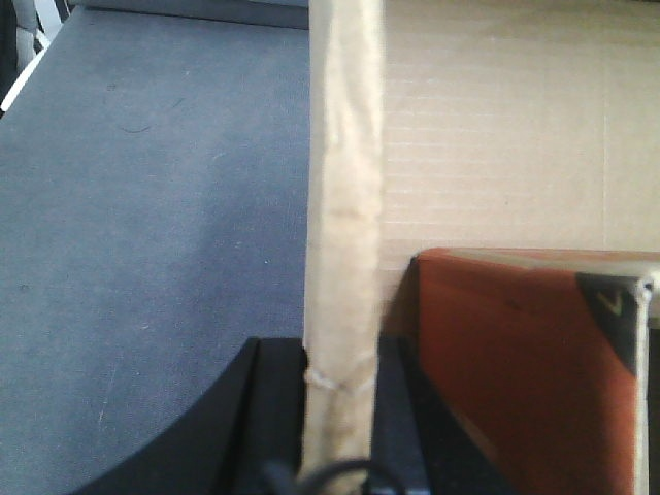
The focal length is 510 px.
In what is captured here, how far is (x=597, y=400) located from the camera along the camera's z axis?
10.8 cm

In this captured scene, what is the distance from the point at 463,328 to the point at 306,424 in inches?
3.93

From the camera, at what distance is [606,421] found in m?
0.107

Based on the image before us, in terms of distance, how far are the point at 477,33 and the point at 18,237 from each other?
21.02 inches

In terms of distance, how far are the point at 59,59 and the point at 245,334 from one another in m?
0.541

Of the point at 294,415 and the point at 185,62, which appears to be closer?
the point at 294,415

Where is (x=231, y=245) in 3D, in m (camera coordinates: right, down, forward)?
(-0.100, 0.024, 0.593)

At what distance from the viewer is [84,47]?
77.7cm

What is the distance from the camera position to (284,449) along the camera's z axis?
79 millimetres

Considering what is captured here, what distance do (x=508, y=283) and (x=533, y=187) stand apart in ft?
0.485

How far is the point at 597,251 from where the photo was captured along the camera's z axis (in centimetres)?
26.6

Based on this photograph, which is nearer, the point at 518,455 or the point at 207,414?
the point at 207,414

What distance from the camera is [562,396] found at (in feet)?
0.385

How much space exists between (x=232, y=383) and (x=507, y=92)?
9.21 inches

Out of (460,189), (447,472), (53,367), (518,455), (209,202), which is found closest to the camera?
(447,472)

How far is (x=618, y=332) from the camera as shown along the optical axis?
102 millimetres

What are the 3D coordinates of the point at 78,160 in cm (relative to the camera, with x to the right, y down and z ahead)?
(-30.3, -8.2, 65.1)

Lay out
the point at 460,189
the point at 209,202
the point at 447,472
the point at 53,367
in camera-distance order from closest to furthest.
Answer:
the point at 447,472
the point at 460,189
the point at 53,367
the point at 209,202

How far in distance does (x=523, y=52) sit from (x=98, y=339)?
0.449m

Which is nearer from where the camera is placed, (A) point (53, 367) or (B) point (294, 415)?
(B) point (294, 415)

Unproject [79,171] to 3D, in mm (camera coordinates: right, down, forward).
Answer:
(-296, -66, 638)

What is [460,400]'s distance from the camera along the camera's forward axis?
18.2 cm

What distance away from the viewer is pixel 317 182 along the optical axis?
0.301ft
